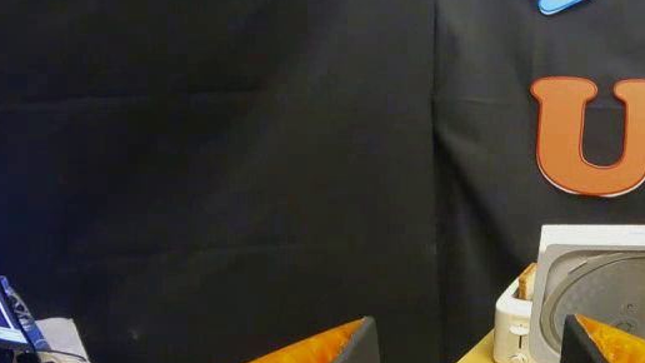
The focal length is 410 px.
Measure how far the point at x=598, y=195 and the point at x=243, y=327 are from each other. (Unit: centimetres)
Close to 81.4 cm.
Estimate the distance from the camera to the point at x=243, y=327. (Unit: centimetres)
Roughly 73.3 cm from the viewpoint.
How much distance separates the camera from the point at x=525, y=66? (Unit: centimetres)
About 80.1 cm from the camera.
